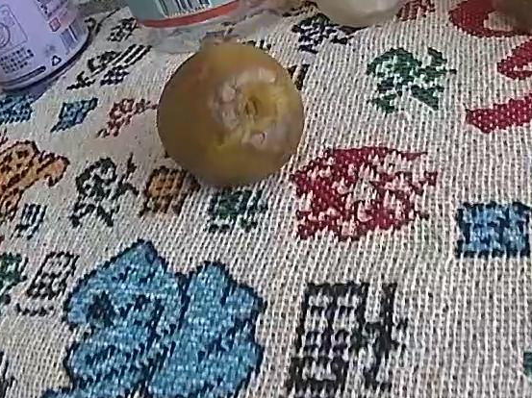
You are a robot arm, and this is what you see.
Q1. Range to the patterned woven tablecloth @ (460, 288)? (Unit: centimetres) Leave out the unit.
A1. 15.7

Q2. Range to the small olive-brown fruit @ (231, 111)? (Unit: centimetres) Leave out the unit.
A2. 17.7

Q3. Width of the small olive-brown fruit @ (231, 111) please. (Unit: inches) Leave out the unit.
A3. 1.9

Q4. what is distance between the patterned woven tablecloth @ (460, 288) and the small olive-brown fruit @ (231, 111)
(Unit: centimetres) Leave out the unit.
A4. 8.6

